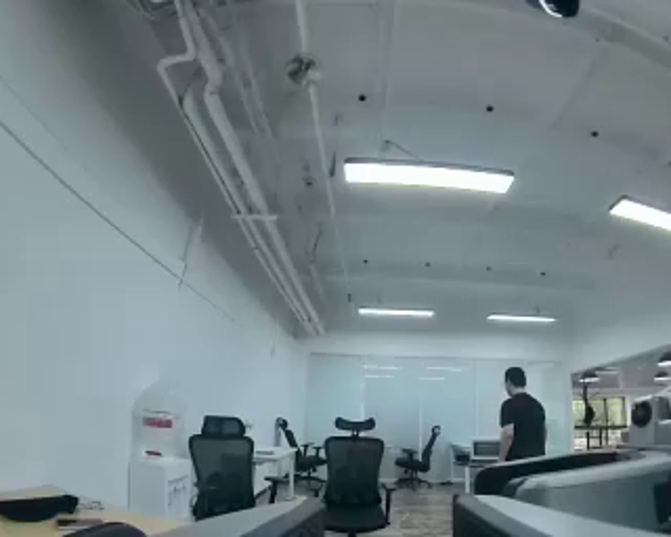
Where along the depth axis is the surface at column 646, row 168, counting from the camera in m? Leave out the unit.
2.5

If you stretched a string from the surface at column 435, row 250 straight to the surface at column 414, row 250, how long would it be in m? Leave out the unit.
0.3

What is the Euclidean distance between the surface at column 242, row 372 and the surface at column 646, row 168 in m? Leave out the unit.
5.2

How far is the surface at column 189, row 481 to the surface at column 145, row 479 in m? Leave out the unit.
0.3

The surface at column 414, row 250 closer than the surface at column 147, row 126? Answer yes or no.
No.

